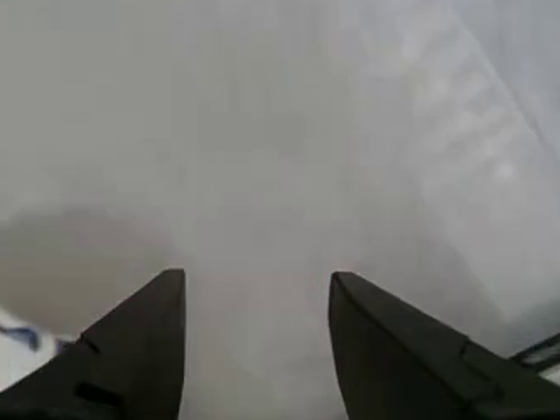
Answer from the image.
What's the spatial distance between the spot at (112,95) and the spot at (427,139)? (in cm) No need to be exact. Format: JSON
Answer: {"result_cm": 14}
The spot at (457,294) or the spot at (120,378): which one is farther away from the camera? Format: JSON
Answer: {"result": "spot at (457,294)"}
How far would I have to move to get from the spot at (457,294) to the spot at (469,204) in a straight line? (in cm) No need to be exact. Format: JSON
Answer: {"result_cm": 4}
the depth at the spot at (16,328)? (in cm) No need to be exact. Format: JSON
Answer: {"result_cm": 24}
